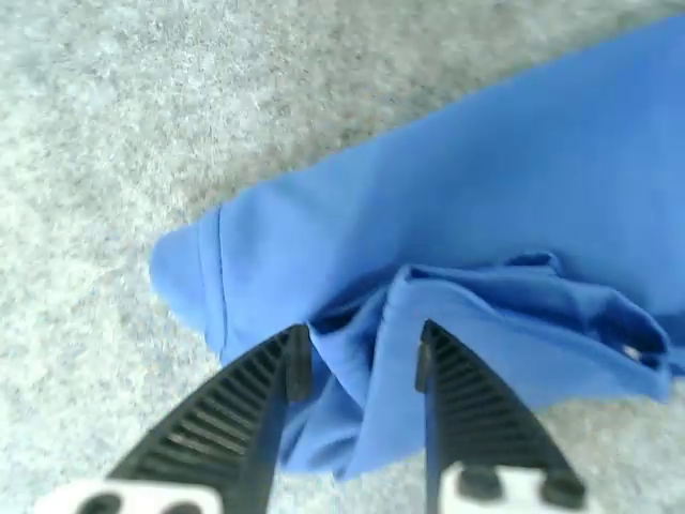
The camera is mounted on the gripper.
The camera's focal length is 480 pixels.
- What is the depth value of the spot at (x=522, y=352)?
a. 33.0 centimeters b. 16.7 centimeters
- b.
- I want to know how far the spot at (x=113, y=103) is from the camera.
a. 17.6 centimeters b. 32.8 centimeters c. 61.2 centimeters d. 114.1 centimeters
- a.
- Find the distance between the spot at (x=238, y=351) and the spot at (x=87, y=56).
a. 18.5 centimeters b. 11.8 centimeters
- b.
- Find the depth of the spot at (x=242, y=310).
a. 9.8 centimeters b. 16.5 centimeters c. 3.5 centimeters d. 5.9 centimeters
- b.
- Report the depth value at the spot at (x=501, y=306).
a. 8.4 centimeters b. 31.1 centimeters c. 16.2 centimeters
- c.
